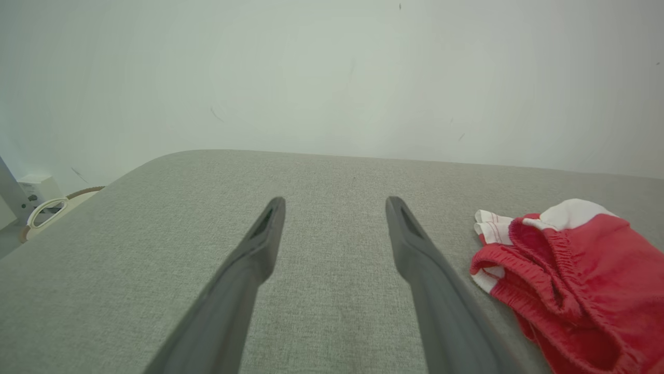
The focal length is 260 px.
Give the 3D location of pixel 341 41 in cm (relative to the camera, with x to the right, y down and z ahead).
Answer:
(2.3, -26.1, 47.9)

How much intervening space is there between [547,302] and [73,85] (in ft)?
2.85

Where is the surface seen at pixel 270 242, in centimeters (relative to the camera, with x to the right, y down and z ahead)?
(-2.0, 2.1, 8.4)

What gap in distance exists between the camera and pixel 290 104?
1.760ft

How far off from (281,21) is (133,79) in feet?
1.15

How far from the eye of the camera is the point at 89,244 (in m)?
0.24

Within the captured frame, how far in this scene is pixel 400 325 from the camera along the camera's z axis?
0.17 m

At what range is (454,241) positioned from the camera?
0.778 ft

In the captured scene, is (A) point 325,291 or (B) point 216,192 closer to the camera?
(A) point 325,291

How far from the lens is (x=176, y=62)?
0.52 metres

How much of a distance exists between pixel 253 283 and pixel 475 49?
559 mm

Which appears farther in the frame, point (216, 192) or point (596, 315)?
point (216, 192)

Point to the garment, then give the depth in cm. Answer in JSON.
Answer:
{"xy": [576, 270], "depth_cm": 17.1}

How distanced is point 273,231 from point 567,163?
70.4cm

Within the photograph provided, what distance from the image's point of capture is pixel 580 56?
44.8 cm

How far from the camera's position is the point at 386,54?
0.48 m

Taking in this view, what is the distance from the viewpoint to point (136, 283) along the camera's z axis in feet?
0.66

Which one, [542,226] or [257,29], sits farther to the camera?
[257,29]
